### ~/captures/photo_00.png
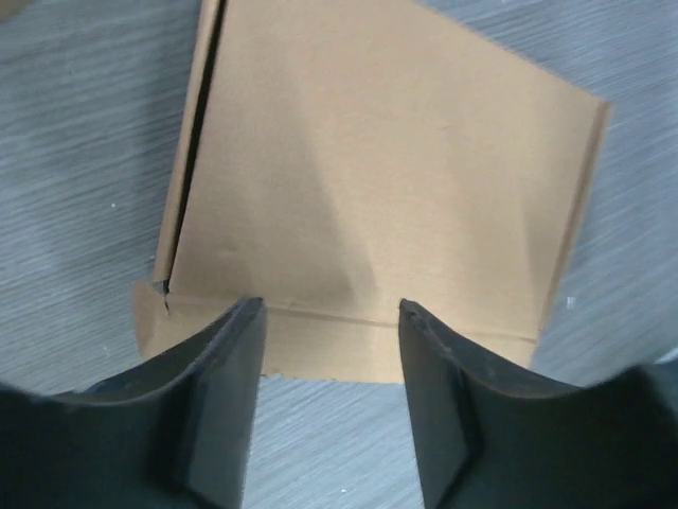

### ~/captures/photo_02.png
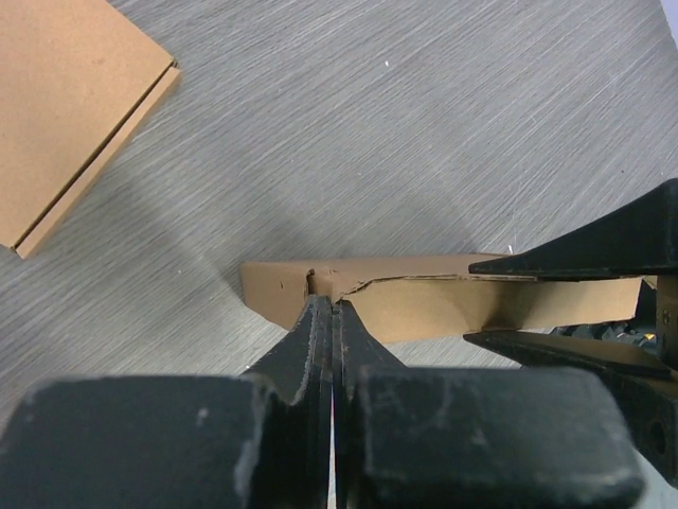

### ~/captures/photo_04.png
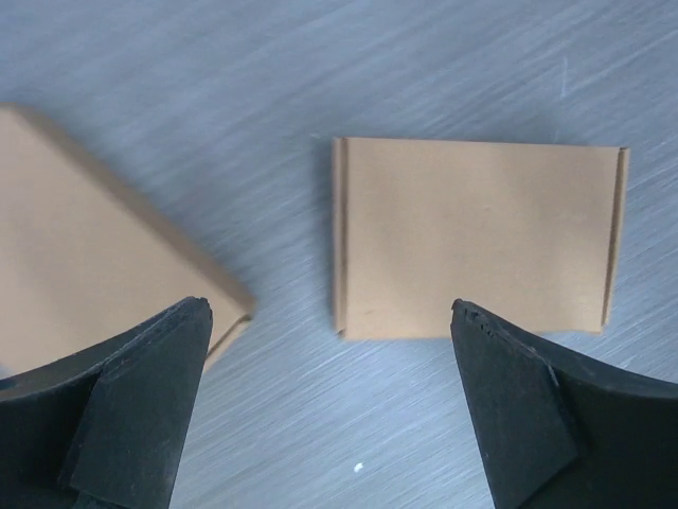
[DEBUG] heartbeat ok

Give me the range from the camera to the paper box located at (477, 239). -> 28 cm
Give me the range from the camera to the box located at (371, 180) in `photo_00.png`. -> 17 cm
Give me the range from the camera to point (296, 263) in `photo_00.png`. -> 16 cm
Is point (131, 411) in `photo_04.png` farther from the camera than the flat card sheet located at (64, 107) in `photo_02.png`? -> No
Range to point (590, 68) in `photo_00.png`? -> 25 cm
